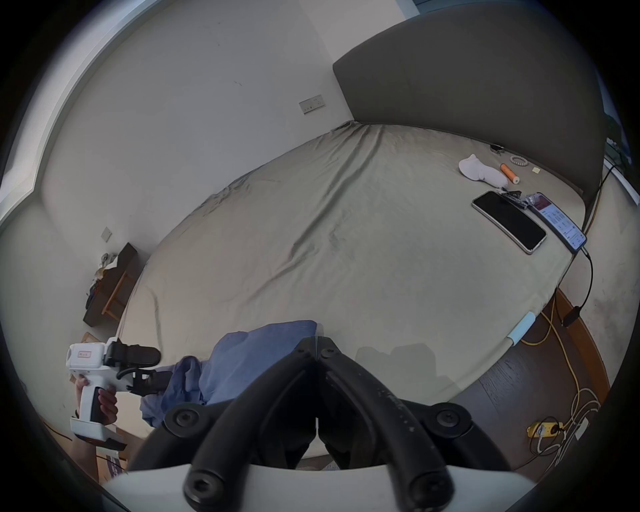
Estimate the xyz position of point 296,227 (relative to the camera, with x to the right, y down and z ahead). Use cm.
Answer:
(-5.7, -7.1, 45.8)

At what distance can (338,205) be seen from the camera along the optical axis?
0.45 meters

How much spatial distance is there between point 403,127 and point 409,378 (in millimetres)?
993

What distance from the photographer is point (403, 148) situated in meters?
0.55

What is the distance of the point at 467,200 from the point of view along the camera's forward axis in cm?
29.3

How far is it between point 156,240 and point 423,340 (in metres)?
2.00

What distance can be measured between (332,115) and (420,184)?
3.896ft

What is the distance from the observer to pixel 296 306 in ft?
0.98

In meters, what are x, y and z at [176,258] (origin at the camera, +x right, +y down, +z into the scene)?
(-0.685, 0.011, 0.738)

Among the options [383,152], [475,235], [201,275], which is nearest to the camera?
[475,235]

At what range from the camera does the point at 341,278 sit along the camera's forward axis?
11.90 inches

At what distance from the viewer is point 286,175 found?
2.666ft

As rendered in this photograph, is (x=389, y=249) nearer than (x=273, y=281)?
Yes

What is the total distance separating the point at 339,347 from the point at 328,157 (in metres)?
0.76

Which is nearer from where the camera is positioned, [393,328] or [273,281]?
[393,328]

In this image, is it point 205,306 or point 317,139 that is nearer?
point 205,306

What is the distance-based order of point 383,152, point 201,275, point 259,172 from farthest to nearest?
point 259,172 > point 383,152 > point 201,275

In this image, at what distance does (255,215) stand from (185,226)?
878 mm

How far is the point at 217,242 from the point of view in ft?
2.03

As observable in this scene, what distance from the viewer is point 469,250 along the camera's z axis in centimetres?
23.2

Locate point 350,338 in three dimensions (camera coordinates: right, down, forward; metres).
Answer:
(0.039, 0.107, 0.230)

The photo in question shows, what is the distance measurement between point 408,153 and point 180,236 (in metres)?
1.28

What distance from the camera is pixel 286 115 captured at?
1.09 meters
